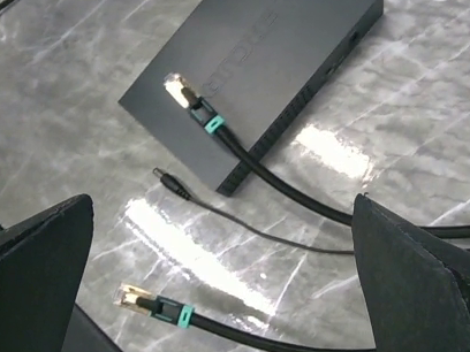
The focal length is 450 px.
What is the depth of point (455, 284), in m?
0.079
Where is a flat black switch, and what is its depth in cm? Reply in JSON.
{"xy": [273, 17], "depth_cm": 29.0}
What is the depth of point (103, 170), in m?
0.332
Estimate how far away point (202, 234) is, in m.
0.296
